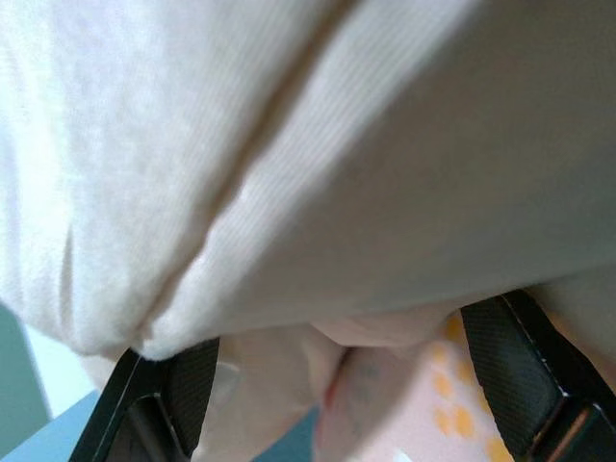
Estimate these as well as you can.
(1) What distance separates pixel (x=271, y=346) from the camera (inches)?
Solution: 4.2 in
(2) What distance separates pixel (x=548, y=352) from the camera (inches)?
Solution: 2.8 in
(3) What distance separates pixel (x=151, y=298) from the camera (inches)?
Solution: 2.4 in
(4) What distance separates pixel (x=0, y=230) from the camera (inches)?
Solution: 2.6 in
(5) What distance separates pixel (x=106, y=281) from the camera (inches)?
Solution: 2.4 in
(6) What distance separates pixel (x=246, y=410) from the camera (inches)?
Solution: 4.5 in
